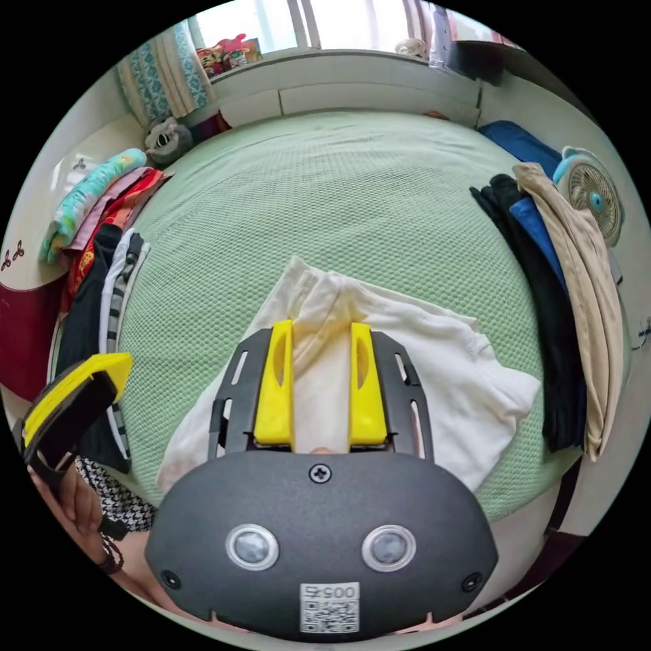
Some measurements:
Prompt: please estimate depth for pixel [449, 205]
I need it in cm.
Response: Somewhere near 21.5 centimetres.

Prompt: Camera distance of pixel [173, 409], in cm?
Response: About 15.7 centimetres from the camera.

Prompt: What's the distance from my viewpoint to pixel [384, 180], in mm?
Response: The depth is 242 millimetres.

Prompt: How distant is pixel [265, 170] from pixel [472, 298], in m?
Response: About 0.425 metres apart.

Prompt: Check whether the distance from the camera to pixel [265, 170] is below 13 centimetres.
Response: no

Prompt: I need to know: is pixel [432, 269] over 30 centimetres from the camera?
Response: no

